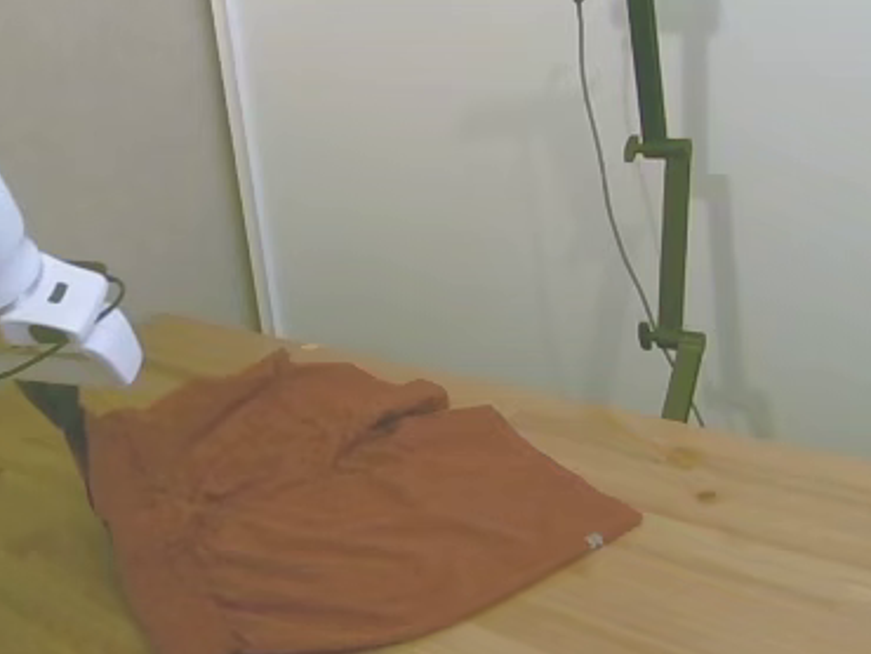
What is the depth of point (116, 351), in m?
0.79
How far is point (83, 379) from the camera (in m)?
0.82
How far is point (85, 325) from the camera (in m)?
0.76
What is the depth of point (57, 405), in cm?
87.7
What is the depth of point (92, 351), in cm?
77.5
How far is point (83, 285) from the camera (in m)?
0.78
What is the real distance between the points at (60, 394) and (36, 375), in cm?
3.8
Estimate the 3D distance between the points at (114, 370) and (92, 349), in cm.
3.2
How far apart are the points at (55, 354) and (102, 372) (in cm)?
4.4
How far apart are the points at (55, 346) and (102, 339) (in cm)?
3.9
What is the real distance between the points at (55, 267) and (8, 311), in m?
0.06
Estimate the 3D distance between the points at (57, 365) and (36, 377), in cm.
3.5
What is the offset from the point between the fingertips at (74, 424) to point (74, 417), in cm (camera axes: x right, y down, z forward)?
0.7, -1.3, -2.7
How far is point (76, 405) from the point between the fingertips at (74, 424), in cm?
3.6
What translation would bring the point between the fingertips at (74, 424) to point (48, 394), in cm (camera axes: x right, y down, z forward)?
-1.1, -4.1, -5.3
